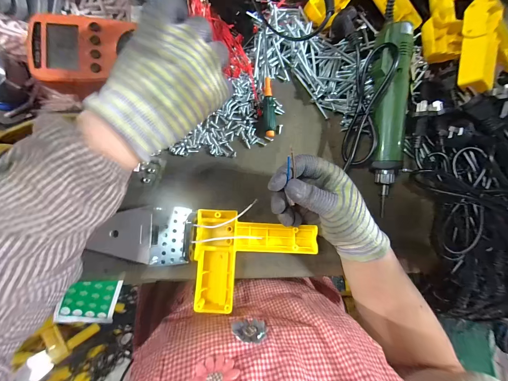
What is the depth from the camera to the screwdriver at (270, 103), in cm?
28.5
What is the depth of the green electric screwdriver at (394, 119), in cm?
28.7
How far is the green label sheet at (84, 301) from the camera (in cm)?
25.4
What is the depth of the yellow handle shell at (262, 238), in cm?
26.2
